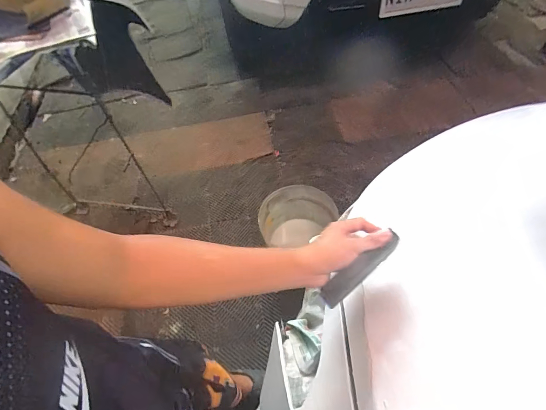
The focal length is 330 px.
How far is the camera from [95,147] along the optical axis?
1.901 metres

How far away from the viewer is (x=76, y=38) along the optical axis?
0.860 meters

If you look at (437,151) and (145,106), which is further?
(145,106)

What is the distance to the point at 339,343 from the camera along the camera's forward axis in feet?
1.699

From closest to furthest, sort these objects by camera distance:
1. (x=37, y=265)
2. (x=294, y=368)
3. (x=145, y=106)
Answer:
(x=37, y=265), (x=294, y=368), (x=145, y=106)

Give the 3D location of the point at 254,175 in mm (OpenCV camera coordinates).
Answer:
(-102, -162, 1814)

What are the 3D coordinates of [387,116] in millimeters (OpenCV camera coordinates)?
(660, -508, 1895)

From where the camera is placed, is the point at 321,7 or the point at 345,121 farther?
the point at 345,121

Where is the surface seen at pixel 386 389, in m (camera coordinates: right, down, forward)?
(0.146, 0.236, 0.423)

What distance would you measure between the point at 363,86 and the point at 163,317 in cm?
166.5

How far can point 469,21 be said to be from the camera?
60.76 inches

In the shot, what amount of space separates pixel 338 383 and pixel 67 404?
14.43 inches

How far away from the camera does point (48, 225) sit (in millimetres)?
268

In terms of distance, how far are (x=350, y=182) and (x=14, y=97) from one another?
2.071 m

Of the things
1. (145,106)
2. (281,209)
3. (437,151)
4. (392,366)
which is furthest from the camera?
(145,106)

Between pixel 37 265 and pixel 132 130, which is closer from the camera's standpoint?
pixel 37 265

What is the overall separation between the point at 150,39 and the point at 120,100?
1.925 ft

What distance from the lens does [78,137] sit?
7.024 feet

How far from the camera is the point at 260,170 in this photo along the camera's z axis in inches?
72.16

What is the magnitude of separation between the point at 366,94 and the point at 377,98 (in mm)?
74

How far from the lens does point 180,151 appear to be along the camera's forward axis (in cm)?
195.3

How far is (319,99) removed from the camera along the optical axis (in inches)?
81.50

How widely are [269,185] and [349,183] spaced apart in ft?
1.383
